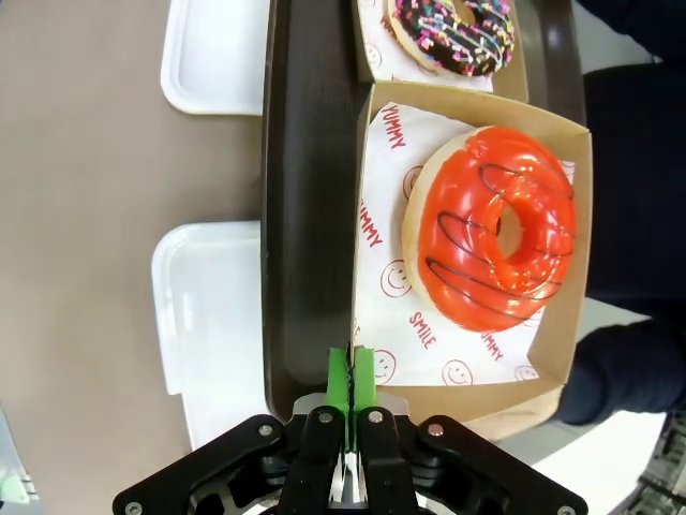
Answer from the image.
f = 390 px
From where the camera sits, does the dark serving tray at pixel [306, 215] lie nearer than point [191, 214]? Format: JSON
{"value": true}
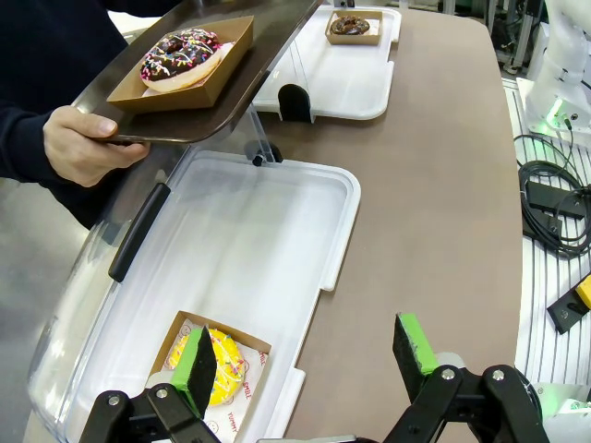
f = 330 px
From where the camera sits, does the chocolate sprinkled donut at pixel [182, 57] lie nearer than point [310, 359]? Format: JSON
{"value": true}
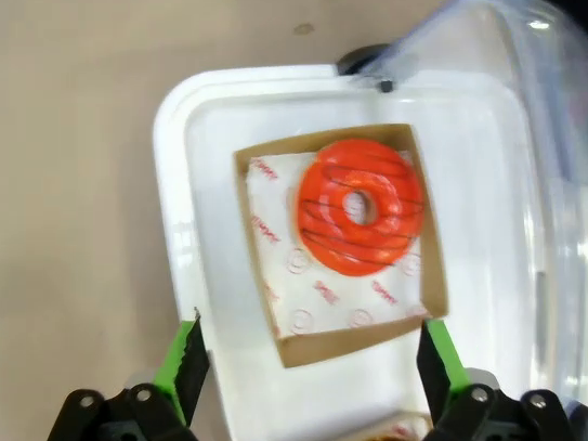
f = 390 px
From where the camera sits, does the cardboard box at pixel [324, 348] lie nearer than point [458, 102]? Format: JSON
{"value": true}
